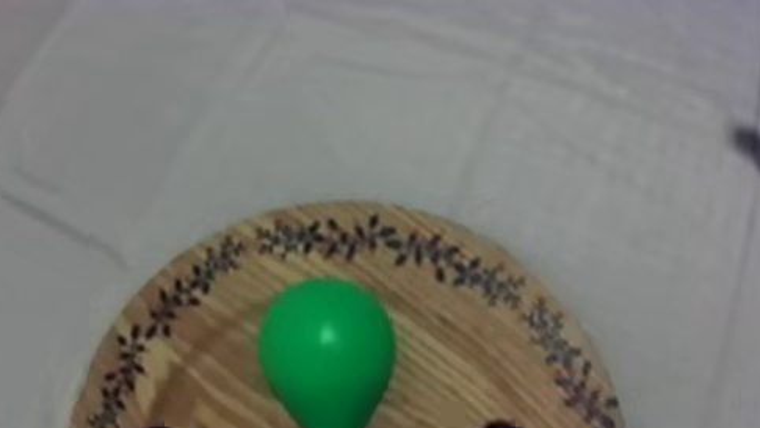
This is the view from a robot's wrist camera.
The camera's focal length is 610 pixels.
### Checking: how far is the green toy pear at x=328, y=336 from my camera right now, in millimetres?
289 mm

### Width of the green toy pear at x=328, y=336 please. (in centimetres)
6.6 cm

